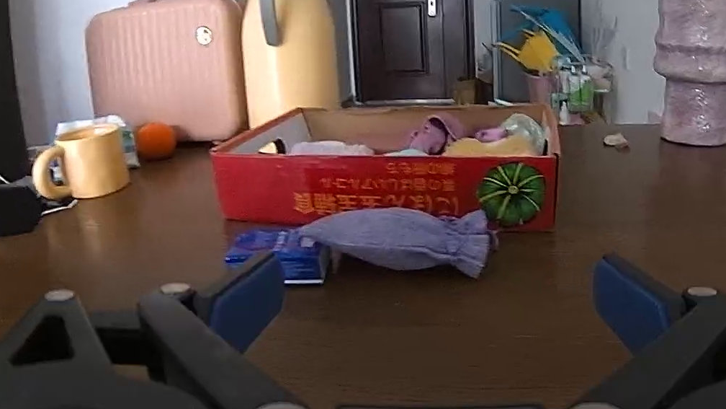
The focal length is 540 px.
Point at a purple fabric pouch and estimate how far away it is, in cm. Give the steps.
Position in the image: (401, 239)
Endpoints: (312, 239), (491, 244)
Apparent size = sqrt((491 - 312)^2 + (244 - 239)^2) = 179 px
Real size: about 13.2 cm
Distance from the camera = focal length * real size / apparent size = 540 * 13.2 / 179 = 39.8 cm
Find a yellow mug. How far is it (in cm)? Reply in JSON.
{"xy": [88, 154], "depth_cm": 56.4}
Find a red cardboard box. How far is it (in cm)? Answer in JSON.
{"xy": [273, 187], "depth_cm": 48.7}
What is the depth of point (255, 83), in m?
0.733
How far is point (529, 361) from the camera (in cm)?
28.8
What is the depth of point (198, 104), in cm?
78.5
